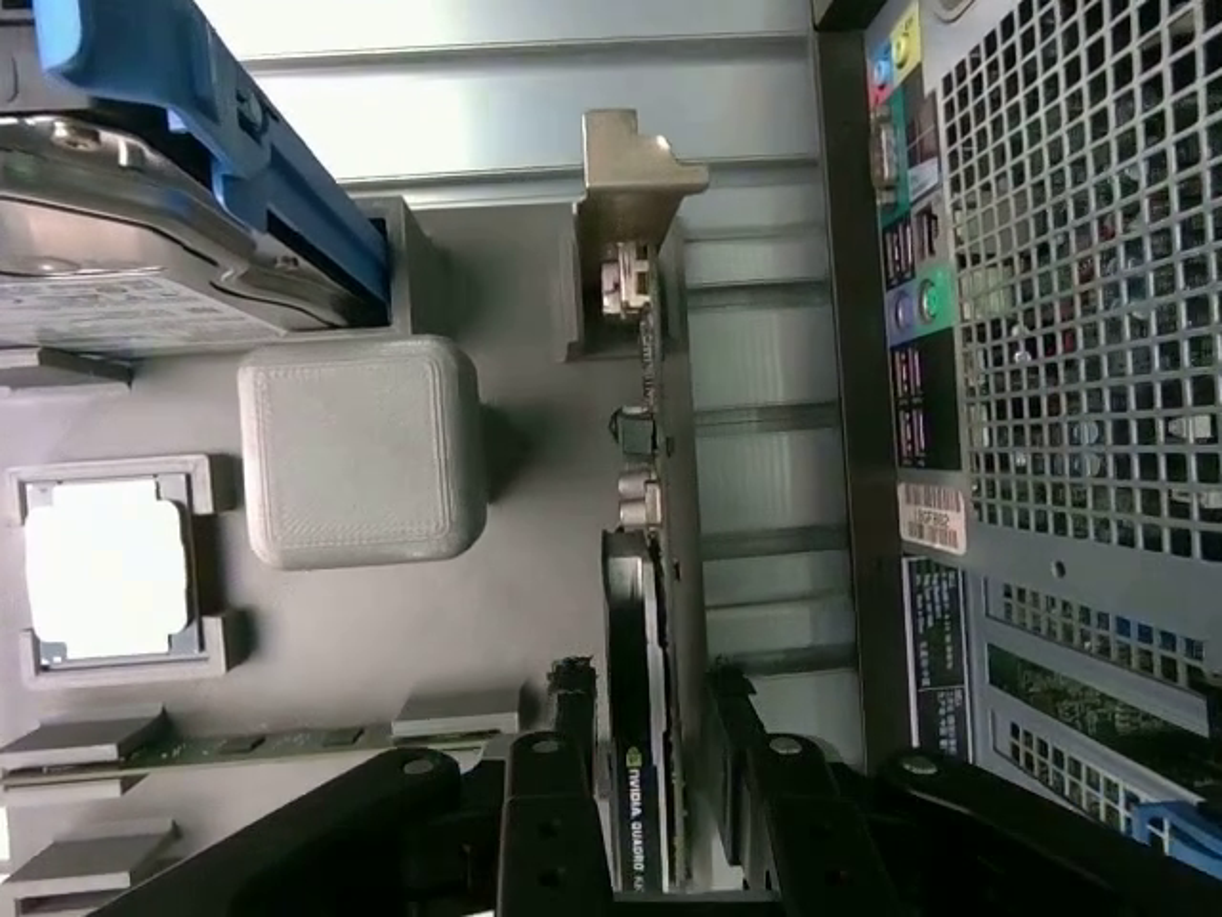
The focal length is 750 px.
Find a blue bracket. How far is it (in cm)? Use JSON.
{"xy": [231, 115], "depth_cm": 9.8}
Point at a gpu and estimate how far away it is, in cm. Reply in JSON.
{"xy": [640, 553], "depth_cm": 16.3}
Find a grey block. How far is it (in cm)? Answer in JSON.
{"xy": [363, 447], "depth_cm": 9.3}
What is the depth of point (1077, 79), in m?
0.143
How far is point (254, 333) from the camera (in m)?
0.193
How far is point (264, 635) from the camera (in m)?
0.230
